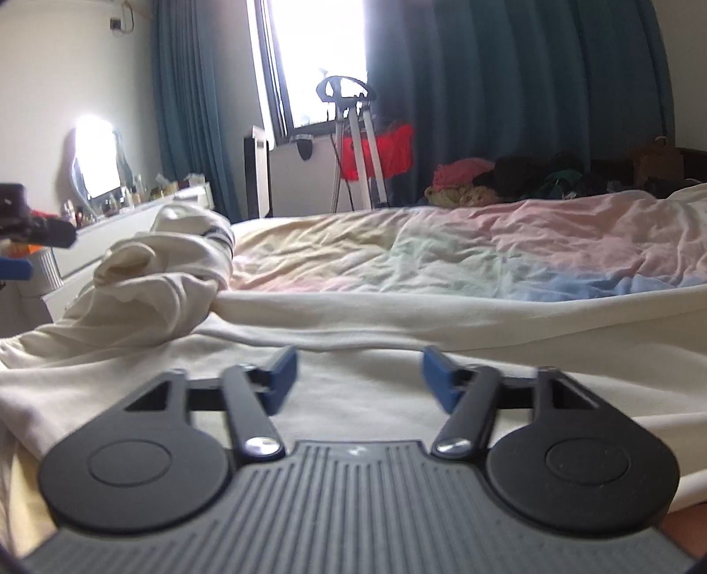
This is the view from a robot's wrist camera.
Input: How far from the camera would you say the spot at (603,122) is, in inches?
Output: Approximately 47.8 inches
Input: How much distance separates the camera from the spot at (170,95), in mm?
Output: Approximately 1601 millimetres
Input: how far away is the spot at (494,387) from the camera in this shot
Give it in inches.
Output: Approximately 3.1 inches
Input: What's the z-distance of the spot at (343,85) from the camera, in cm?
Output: Approximately 114.4 centimetres
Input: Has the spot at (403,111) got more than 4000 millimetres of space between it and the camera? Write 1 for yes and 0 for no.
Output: 0
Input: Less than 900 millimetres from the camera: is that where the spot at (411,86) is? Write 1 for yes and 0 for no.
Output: 0
